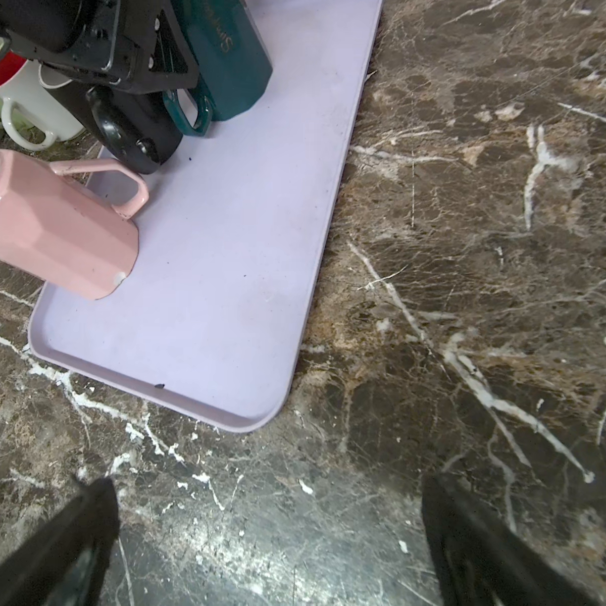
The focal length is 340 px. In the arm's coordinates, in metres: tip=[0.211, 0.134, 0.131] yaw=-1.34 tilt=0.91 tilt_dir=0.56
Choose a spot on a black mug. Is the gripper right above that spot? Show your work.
Black mug: pixel (129, 132)
Going straight down, the gripper lands at: (348, 466)
Offset right in the image ≈ -0.141 m
Offset up in the image ≈ 0.228 m
Image right, in the arm's axes = (cos(yaw), sin(yaw)) = (cos(-1.34), sin(-1.34)) = (0.229, -0.973)
Image up, in the arm's axes = (-sin(yaw), cos(yaw)) = (0.973, 0.229)
Move = offset right × image right + offset up × image up = -0.141 × (0.229, -0.973) + 0.228 × (0.973, 0.229) = (0.190, 0.189) m
Target = tip + move = (0.211, 0.134) + (0.190, 0.189) = (0.401, 0.323) m
Distance to move = √(0.190² + 0.189²) = 0.268 m
Lined up (within 0.02 m)? 0.268 ≥ 0.02, so no
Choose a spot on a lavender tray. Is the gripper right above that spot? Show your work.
Lavender tray: pixel (234, 263)
Going straight down, the gripper lands at: (348, 466)
Offset right in the image ≈ -0.078 m
Offset up in the image ≈ 0.136 m
Image right, in the arm's axes = (cos(yaw), sin(yaw)) = (cos(-1.34), sin(-1.34)) = (0.229, -0.973)
Image up, in the arm's axes = (-sin(yaw), cos(yaw)) = (0.973, 0.229)
Move = offset right × image right + offset up × image up = -0.078 × (0.229, -0.973) + 0.136 × (0.973, 0.229) = (0.114, 0.107) m
Target = tip + move = (0.211, 0.134) + (0.114, 0.107) = (0.325, 0.241) m
Distance to move = √(0.114² + 0.107²) = 0.156 m
Lined up (within 0.02 m)? 0.156 ≥ 0.02, so no
